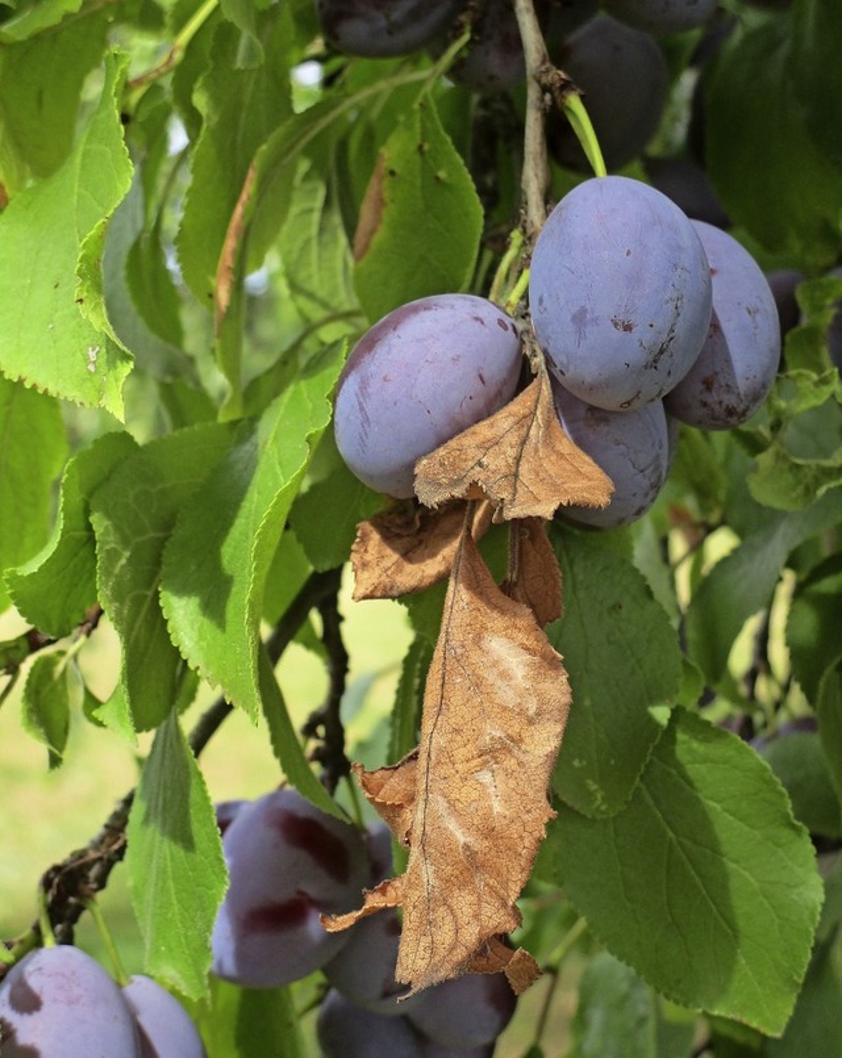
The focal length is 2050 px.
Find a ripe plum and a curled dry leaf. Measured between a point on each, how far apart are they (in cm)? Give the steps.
Ripe plum: at (619, 292), depth ~ 37.2 cm
Curled dry leaf: at (475, 780), depth ~ 36.2 cm
Offset in the image plane ~ 9.1 cm
Depth offset = 37.2 - 36.2 = 1.0 cm
Distance = sqrt(offset in the image plane**2 + depth offset**2) = sqrt(9.1**2 + 1.0**2) = 9.2 cm
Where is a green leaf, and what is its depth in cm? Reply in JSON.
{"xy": [241, 536], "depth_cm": 42.1}
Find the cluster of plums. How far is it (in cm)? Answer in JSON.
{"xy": [599, 342], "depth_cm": 37.0}
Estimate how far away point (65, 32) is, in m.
0.480
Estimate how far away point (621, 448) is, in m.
0.392
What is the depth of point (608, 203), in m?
0.380
